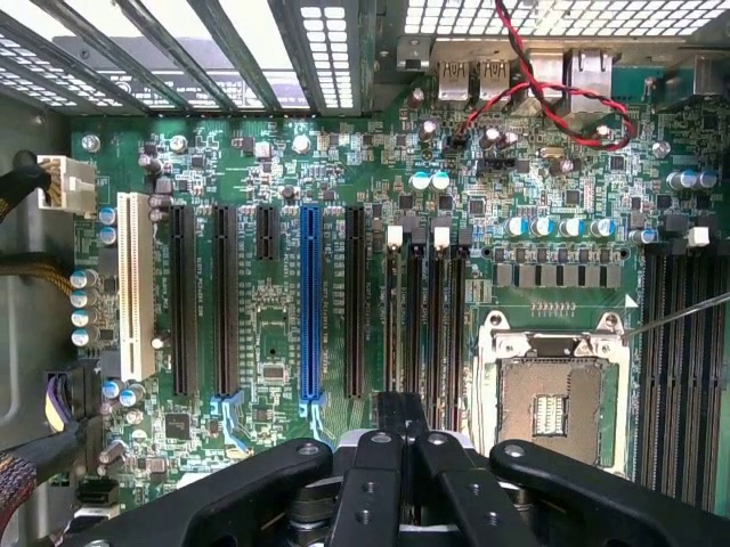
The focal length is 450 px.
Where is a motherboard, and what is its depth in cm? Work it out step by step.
Pixel: (292, 268)
Edge pixels: (79, 304), (673, 273)
Span in the image = √((673 − 79)² + (304 − 273)²) = 595 px
Actual span ≈ 28.2 cm
Depth = focal length × actual span ÷ span in the image = 450 × 28.2 ÷ 595 = 21.3 cm
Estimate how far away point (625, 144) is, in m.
0.207
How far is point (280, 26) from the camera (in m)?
0.127
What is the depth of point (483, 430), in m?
0.218
